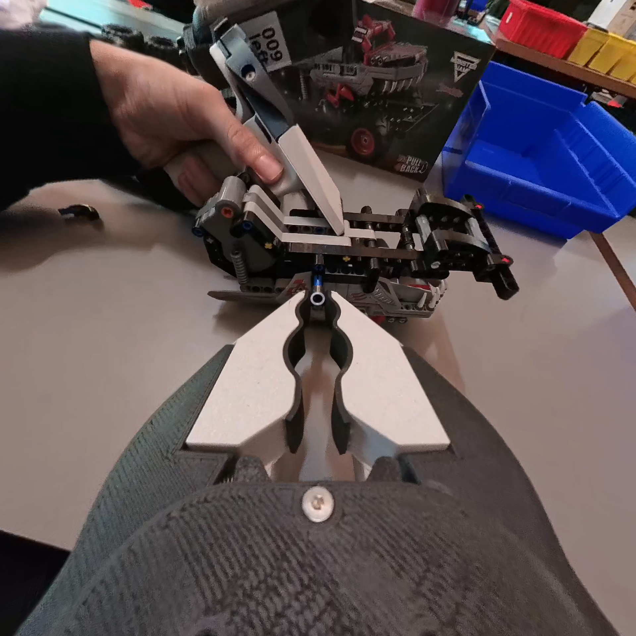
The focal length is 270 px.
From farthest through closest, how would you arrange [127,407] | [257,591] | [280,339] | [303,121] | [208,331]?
[303,121] → [208,331] → [127,407] → [280,339] → [257,591]

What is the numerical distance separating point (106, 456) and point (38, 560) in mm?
42

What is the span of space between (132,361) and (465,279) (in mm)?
301

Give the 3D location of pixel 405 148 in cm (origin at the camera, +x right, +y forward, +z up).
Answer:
(11.5, 34.9, 22.2)

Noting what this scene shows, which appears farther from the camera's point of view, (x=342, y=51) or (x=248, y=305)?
(x=342, y=51)

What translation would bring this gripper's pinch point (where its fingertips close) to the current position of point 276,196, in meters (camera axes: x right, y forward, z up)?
(-0.026, 0.016, 0.062)

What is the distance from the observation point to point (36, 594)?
11.1 centimetres

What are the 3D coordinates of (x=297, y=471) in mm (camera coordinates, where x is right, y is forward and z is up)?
(-12, 153, -88)

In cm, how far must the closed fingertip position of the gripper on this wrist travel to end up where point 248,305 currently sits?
7.8

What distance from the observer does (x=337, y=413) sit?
0.076 meters

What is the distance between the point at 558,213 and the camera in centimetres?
33.1

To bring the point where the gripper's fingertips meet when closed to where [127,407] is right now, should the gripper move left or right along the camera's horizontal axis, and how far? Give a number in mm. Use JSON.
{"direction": "left", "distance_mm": 110}

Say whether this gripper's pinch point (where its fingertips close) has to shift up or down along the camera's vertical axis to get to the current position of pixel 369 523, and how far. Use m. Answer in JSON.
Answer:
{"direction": "down", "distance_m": 0.051}

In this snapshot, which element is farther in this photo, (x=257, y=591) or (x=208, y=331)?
(x=208, y=331)

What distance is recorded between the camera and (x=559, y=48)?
1.163m

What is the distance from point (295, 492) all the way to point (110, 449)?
143mm

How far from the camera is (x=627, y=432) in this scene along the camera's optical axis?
8.43 inches

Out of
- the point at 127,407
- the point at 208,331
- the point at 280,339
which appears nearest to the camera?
the point at 280,339

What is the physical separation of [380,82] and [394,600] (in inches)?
16.07

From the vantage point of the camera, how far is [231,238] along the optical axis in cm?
14.5

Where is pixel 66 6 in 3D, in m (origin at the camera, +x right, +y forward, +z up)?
(-0.440, 0.468, 0.547)

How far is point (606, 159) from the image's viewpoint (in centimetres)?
36.3

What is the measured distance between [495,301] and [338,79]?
0.303 meters

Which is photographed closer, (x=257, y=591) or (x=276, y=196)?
(x=257, y=591)

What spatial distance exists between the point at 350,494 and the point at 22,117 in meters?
0.258

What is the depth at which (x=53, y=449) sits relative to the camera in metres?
0.136

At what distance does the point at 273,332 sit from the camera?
101mm
